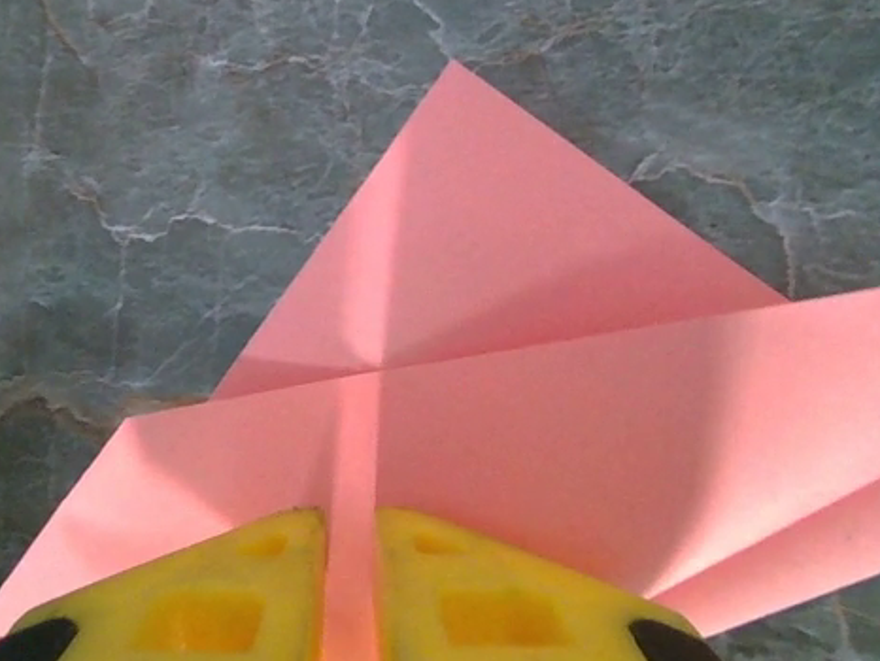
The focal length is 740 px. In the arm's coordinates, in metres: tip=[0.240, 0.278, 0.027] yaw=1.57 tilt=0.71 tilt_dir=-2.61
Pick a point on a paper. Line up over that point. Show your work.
Paper: at (531, 386)
Going straight down, the gripper lands at: (352, 543)
Gap right in the image ~ 0.022 m
Gap up in the image ~ 0.020 m
Image right, in the arm's axes = (cos(yaw), sin(yaw)) = (cos(1.57), sin(1.57)) = (0.001, 1.000)
Image up, in the arm's axes = (-sin(yaw), cos(yaw)) = (-1.000, 0.001)
Move = gap right * image right + gap up * image up = 0.022 * (0.001, 1.000) + 0.020 * (-1.000, 0.001) = (-0.020, 0.022) m
Target = tip + move = (0.240, 0.278) + (-0.020, 0.022) = (0.220, 0.300) m
Distance to move = sqrt((-0.020)**2 + 0.022**2) = 0.030 m
Lined up before the move (within 0.02 m)? 0.030 >= 0.02, so no
